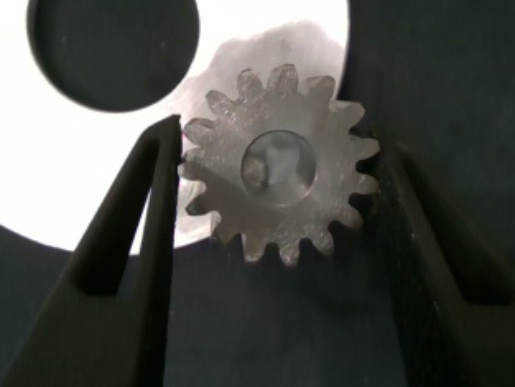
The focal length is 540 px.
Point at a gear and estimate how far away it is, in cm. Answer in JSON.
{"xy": [277, 155], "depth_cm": 11.9}
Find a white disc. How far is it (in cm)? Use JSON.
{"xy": [27, 150], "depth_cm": 15.7}
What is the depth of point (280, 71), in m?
0.115
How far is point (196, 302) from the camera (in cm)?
17.4
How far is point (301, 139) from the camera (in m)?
0.116
